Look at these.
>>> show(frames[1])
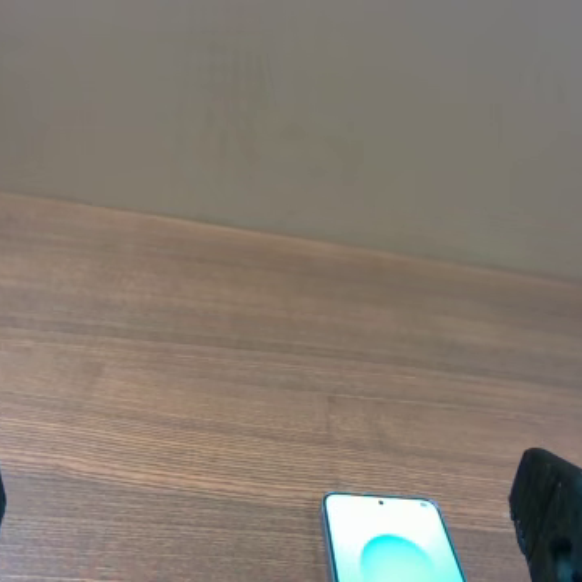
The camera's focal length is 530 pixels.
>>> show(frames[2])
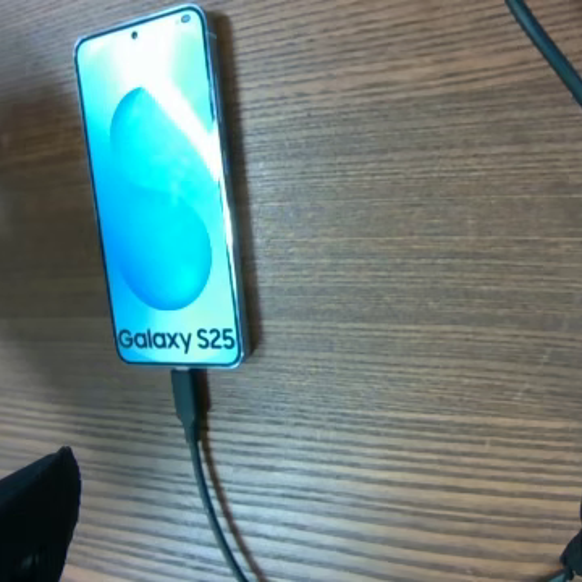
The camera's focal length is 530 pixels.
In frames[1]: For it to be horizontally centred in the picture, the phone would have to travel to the left.
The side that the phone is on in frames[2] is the left.
